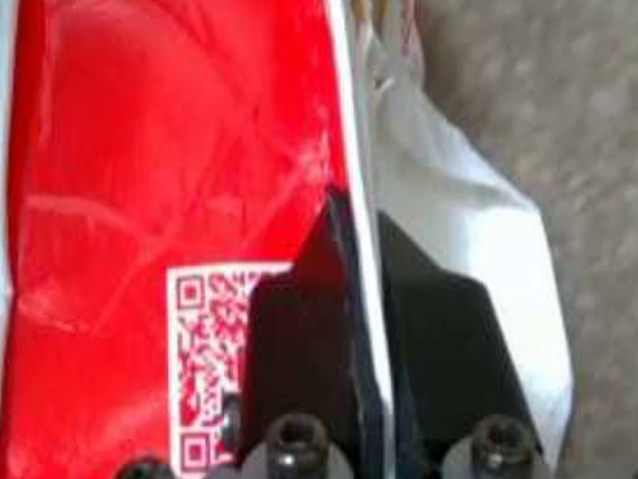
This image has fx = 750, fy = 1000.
Q: Tell me the distance from the viewpoint to the surface at (346, 465).
A: 93 mm
Q: Given the surface at (252, 141) and the surface at (400, 315), return the one closer to the camera.
A: the surface at (400, 315)
Q: Now find how far the surface at (346, 465) is from the surface at (170, 27).
A: 73 mm
Q: From where the camera sits, does the surface at (408, 150) lie nearer than the surface at (314, 359)? Answer yes or no.
A: no
Q: Based on this photo, what's the distance between the surface at (314, 359) and the surface at (334, 272)?
A: 15 mm
Q: Depth to the surface at (334, 272), please.
A: 118 mm
Q: Between the surface at (408, 150) and the surface at (400, 315), what's the distance?
A: 36 mm
Q: Camera distance of the surface at (170, 27)?
A: 137 mm
